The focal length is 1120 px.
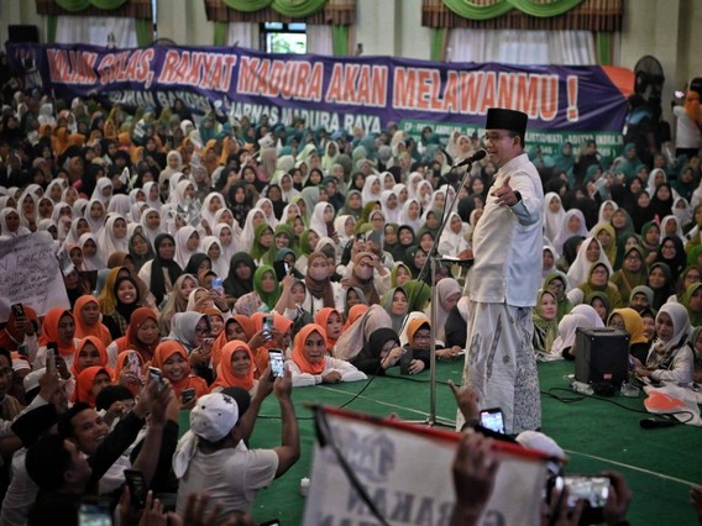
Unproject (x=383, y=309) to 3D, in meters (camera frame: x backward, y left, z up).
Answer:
(-8.11, -0.24, -0.33)

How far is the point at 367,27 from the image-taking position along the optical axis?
1964cm

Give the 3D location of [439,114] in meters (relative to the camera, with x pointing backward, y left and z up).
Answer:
(-15.82, -1.24, 2.10)

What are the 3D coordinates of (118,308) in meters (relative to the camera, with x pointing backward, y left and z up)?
(-8.12, 1.69, -0.33)

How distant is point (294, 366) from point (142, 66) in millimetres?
12432

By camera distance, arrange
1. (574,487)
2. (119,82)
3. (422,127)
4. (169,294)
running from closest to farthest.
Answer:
(574,487) → (169,294) → (422,127) → (119,82)

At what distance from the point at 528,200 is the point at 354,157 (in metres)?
9.93

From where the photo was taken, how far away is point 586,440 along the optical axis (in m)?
6.01

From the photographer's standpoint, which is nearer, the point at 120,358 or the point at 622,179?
the point at 120,358

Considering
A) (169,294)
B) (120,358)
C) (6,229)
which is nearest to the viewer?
(120,358)

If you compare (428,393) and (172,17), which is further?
(172,17)

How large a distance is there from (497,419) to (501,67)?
11.9 metres

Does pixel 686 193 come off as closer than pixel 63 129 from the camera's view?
Yes

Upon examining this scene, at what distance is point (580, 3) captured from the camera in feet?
56.9

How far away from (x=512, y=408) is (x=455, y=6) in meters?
13.9

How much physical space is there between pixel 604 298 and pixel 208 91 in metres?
10.7

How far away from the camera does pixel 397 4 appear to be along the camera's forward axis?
19.2 meters

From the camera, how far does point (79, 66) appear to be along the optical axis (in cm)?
1983

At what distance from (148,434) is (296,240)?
6.76 meters

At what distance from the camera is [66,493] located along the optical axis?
3.77m

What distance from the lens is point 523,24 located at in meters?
18.1

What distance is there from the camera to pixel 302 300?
8427 mm

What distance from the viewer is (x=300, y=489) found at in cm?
528
